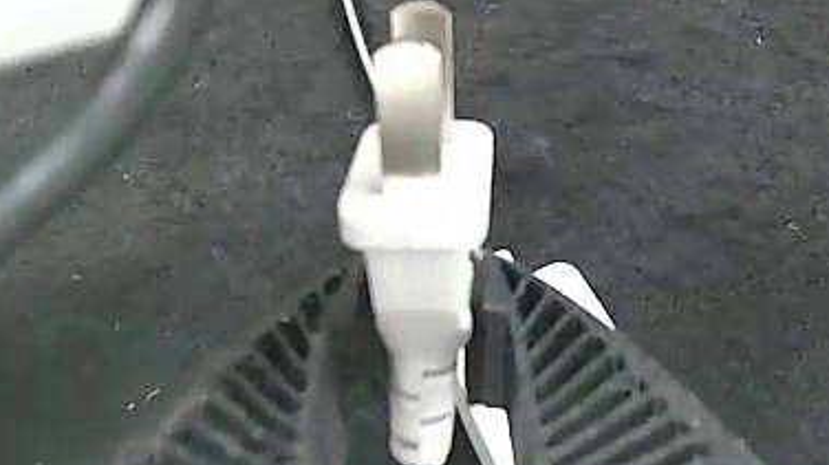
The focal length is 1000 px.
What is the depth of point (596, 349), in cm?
11.2
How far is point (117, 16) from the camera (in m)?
0.07
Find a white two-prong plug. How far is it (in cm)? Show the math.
Pixel: (413, 203)
Endpoints: (340, 221), (481, 245)
Apparent size = sqrt((481 - 340)^2 + (245 - 221)^2) = 143 px
Actual size: about 1.7 cm
Distance = focal length * actual size / apparent size = 1000 * 1.7 / 143 = 11.9 cm
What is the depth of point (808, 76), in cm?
22.2
